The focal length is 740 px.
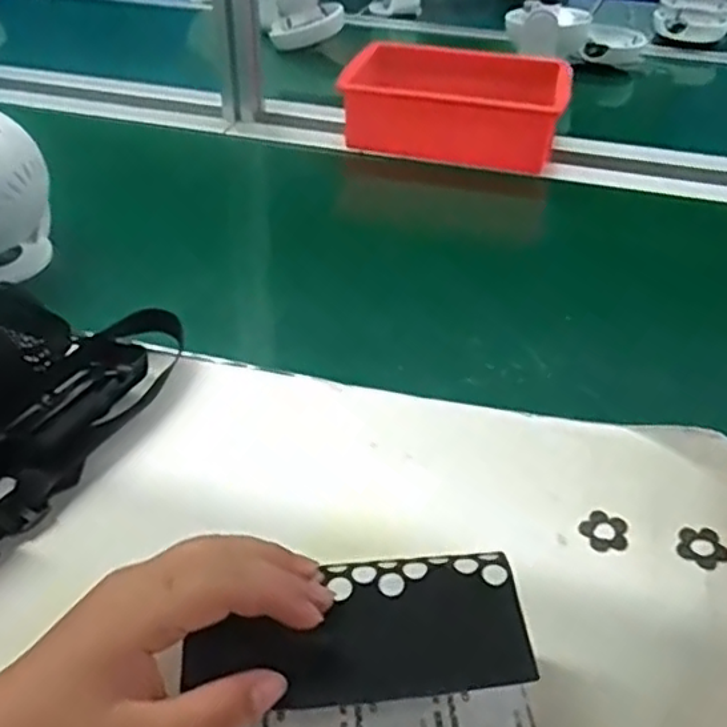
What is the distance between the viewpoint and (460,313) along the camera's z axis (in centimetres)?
95.6

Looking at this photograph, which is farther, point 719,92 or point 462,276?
point 719,92

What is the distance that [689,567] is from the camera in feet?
1.313

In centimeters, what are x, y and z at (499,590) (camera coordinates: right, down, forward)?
(5.6, 9.4, 30.7)

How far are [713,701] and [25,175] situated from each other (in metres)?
0.559

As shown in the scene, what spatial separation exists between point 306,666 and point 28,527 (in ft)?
0.645

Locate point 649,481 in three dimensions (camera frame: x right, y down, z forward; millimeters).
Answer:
(170, 70, 443)

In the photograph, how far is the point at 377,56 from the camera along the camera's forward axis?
90.6 centimetres

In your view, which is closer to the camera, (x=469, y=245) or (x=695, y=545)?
(x=695, y=545)

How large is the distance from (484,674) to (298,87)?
41.85 inches

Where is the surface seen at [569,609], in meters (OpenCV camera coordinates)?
(0.103, 0.123, 0.374)

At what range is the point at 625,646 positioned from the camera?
0.358m

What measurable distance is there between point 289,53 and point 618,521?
0.946 metres

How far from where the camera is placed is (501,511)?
425 millimetres

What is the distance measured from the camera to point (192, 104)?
90.8 centimetres

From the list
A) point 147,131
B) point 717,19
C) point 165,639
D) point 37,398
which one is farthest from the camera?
point 717,19

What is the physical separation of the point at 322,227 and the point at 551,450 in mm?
570

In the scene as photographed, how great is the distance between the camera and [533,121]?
2.564 ft

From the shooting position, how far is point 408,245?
0.951m

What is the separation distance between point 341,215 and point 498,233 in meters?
0.200

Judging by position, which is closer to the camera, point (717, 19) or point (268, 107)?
point (268, 107)

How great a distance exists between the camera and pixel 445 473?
447 millimetres

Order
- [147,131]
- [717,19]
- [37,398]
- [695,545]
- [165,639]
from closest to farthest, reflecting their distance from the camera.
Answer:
[165,639] < [695,545] < [37,398] < [147,131] < [717,19]
